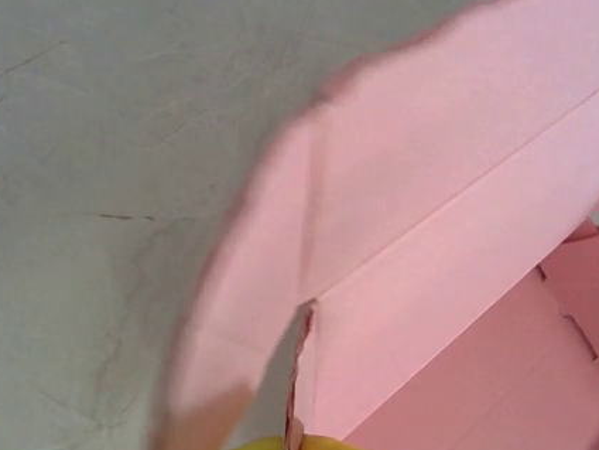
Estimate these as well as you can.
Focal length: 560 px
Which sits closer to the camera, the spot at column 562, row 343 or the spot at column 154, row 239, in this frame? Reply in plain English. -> The spot at column 154, row 239, by the look of it.
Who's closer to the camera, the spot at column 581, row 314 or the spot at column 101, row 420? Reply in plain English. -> The spot at column 101, row 420 is nearer the lens.
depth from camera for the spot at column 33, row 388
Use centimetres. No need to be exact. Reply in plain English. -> The depth is 17cm.
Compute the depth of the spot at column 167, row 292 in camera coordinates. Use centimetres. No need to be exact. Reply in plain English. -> About 19cm from the camera.
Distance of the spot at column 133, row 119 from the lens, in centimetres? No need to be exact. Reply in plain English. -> 19cm.
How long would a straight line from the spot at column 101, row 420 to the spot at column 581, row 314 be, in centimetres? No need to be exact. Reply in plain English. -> Straight line: 20cm.
